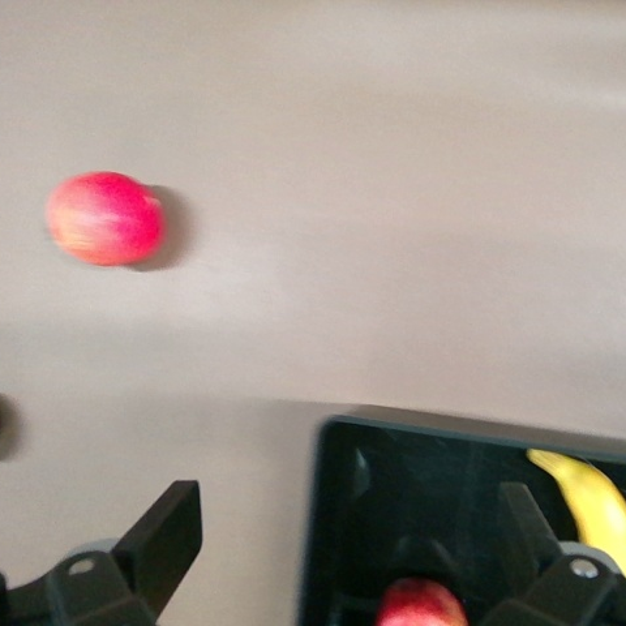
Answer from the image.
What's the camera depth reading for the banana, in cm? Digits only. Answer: 36.2
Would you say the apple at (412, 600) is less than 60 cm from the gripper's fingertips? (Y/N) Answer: Y
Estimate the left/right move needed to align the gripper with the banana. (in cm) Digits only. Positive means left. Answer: -17.1
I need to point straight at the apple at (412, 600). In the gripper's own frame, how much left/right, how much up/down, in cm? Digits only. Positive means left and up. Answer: -3.3, -15.9
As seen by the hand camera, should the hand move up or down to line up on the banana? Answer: down
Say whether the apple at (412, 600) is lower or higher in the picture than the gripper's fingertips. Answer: lower
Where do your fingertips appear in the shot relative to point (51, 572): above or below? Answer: above
